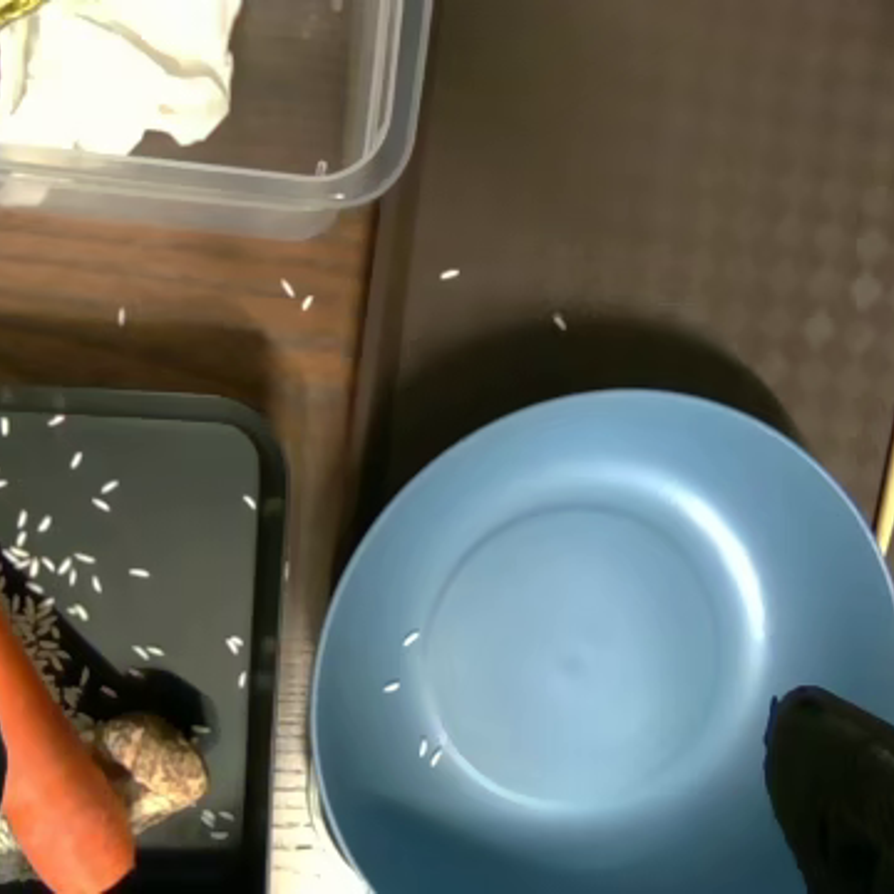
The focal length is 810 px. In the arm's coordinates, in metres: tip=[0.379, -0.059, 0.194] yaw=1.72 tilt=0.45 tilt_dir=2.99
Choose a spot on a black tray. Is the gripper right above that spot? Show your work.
Black tray: pixel (189, 450)
Spot straight below the gripper: (303, 525)
Gap right in the image ~ -0.040 m
Gap up in the image ~ 0.027 m
Image right, in the arm's axes = (cos(yaw), sin(yaw)) = (cos(1.72), sin(1.72)) = (-0.149, 0.989)
Image up, in the arm's axes = (-sin(yaw), cos(yaw)) = (-0.989, -0.149)
Move = gap right * image right + gap up * image up = -0.040 * (-0.149, 0.989) + 0.027 * (-0.989, -0.149) = (-0.021, -0.044) m
New position = tip + move = (0.379, -0.059) + (-0.021, -0.044) = (0.358, -0.103) m
Length of the move = sqrt((-0.021)**2 + (-0.044)**2) = 0.049 m
Lined up (within 0.02 m)? 0.049 >= 0.02, so no
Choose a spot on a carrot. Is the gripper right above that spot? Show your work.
Carrot: pixel (63, 803)
Spot straight below the gripper: (303, 525)
Gap right in the image ~ -0.074 m
Gap up in the image ~ -0.078 m
Image right, in the arm's axes = (cos(yaw), sin(yaw)) = (cos(1.72), sin(1.72)) = (-0.149, 0.989)
Image up, in the arm's axes = (-sin(yaw), cos(yaw)) = (-0.989, -0.149)
Move = gap right * image right + gap up * image up = -0.074 * (-0.149, 0.989) + (-0.078) * (-0.989, -0.149) = (0.088, -0.062) m
New position = tip + move = (0.379, -0.059) + (0.088, -0.062) = (0.467, -0.121) m
Length of the move = sqrt(0.088**2 + (-0.062)**2) = 0.108 m
Lined up (within 0.02 m)? 0.108 >= 0.02, so no
